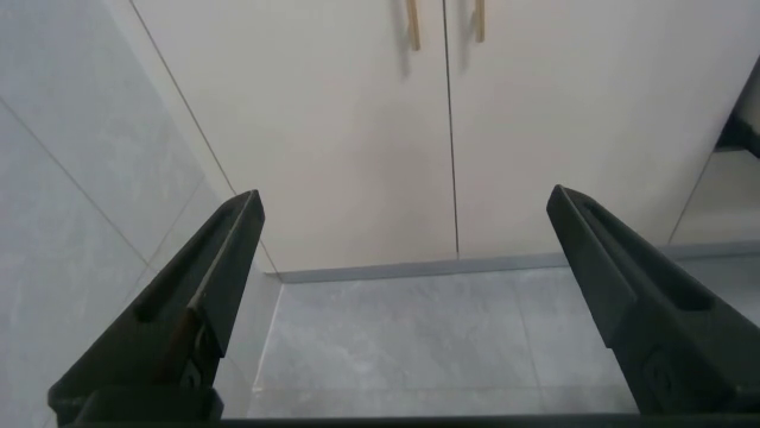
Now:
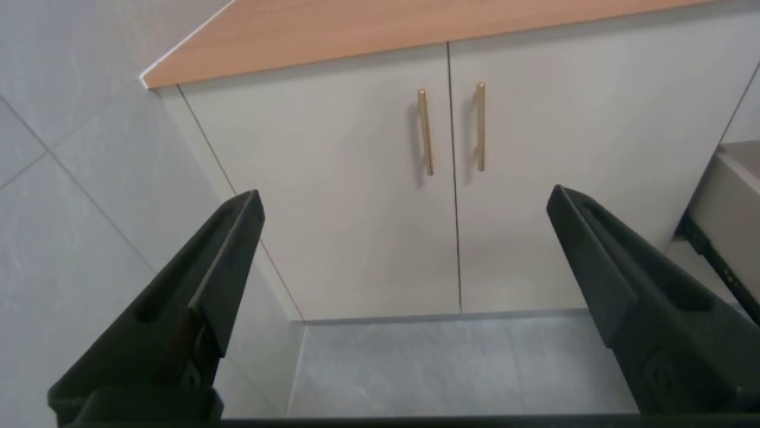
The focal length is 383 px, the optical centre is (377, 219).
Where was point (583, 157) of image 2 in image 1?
[607, 28]
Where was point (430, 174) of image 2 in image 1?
[416, 51]
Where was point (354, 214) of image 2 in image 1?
[327, 119]
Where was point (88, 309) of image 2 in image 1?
out of view
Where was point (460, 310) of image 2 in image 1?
[457, 256]
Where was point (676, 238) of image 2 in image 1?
[720, 150]
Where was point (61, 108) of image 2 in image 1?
out of view
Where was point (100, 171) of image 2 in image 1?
out of view
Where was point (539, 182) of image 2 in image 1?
[552, 67]
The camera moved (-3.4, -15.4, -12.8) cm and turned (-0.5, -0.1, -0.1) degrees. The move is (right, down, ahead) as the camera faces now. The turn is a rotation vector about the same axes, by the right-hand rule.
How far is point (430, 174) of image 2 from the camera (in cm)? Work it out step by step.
Same point in image 1: (416, 51)
Lens distortion: small
Without the rotation = (416, 51) rotated by (0.5, 0.1, 0.1) degrees = (417, 47)
Shift in y = 47 - 174 = -127 px
Pixels from centre = 47 - 219 = -172 px
Depth = (focal length × move down - pixels from centre × move ahead) / shift = (383 × (-15.4) - (-172) × (-12.8)) / (-127) = (-5898.2 - 2201.6) / (-127) = -8099.8 / (-127) = 63.8 cm
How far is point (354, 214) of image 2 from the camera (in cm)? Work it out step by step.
Same point in image 1: (327, 119)
Lens distortion: small
Without the rotation = (327, 119) rotated by (0.5, 0.1, 0.1) degrees = (328, 115)
Shift in y = 115 - 214 = -99 px
Pixels from centre = 115 - 219 = -104 px
Depth = (focal length × move down - pixels from centre × move ahead) / shift = (383 × (-15.4) - (-104) × (-12.8)) / (-99) = (-5898.2 - 1331.2) / (-99) = -7229.4 / (-99) = 73.0 cm
